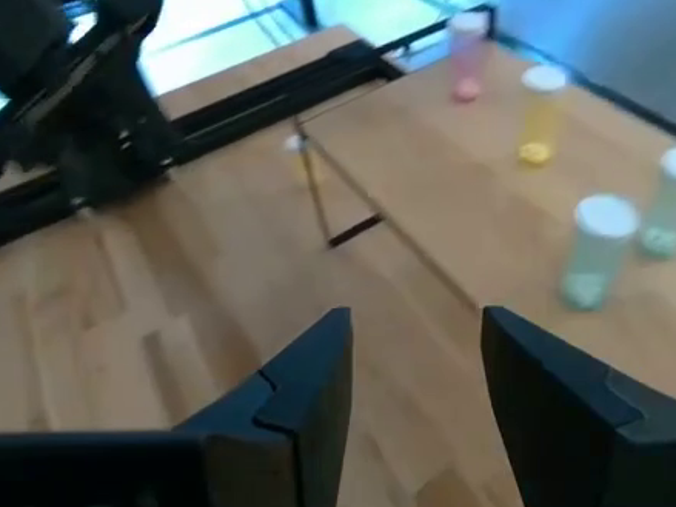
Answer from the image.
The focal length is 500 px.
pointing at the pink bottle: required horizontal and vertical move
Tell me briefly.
Just 5.4 cm right and 7.6 cm up.

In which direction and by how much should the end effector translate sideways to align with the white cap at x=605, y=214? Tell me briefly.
9.2 cm right, approximately.

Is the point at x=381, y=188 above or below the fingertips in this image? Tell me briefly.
The point at x=381, y=188 appears above the fingertips in the image.

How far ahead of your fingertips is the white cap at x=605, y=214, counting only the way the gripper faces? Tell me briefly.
Around 11.8 cm to go.

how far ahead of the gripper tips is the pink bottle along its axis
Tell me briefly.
Approximately 29.0 cm.

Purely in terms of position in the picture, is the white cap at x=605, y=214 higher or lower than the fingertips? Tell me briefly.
The white cap at x=605, y=214 is higher in the picture.

